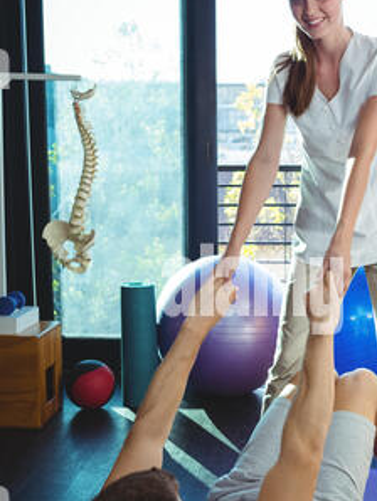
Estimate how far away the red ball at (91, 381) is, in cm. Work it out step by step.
Opposite edges: (91, 360), (91, 409)
True size: about 19.7 cm
Apparent size = 409 - 360 = 49 px
Focal length: about 850 px
Distance = focal length * true size / apparent size = 850 * 19.7 / 49 = 341.7 cm
